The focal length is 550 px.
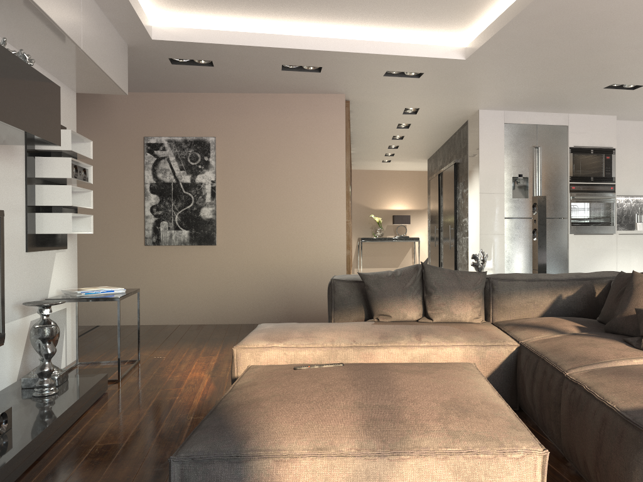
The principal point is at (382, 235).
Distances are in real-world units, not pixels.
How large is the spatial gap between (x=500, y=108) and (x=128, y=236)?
454 centimetres

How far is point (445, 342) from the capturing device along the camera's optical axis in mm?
2997

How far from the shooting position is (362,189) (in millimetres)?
13282

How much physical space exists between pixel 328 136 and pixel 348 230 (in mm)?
1075

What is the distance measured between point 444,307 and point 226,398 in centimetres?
172

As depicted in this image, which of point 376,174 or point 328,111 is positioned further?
point 376,174

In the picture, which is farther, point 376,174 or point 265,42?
point 376,174

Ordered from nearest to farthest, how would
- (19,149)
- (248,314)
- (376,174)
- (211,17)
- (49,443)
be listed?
(49,443) → (19,149) → (211,17) → (248,314) → (376,174)

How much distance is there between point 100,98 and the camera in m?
5.91

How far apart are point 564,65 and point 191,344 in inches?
165

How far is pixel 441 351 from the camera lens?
9.76 ft

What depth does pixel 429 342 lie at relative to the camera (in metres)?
3.00

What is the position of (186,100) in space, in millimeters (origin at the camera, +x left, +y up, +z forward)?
(2104, 1459, 5950)

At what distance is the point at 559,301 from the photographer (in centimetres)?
368

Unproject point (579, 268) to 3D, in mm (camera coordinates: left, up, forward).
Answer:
(-2541, -422, 7102)

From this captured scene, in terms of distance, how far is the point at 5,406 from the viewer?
2805 millimetres

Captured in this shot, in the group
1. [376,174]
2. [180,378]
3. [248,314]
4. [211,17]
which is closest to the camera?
[180,378]

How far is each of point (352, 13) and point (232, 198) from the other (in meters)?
2.56

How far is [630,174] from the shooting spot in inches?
297

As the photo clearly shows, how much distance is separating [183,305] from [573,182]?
4.95 m

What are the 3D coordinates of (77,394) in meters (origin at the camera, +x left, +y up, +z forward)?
(1.66, -0.87, 3.01)

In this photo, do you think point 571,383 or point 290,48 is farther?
point 290,48

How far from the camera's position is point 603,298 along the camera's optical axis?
12.2ft
